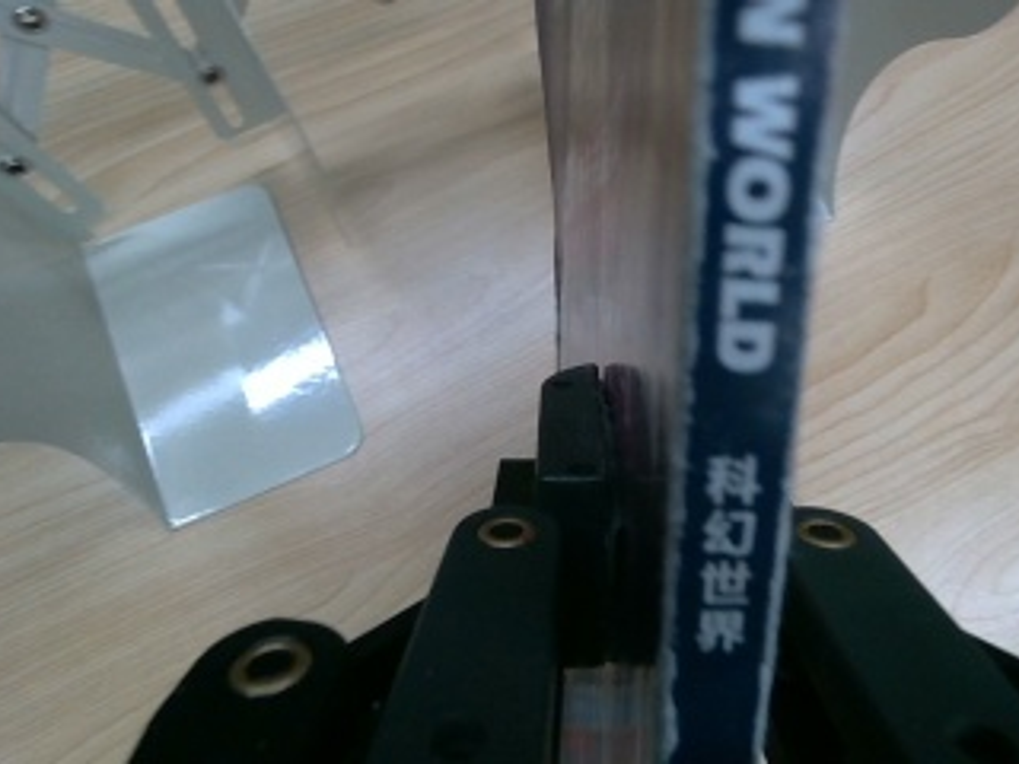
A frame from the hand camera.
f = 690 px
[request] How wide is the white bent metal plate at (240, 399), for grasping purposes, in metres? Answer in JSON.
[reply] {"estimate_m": 0.081}
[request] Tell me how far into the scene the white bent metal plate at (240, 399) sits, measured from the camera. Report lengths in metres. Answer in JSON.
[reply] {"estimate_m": 0.292}
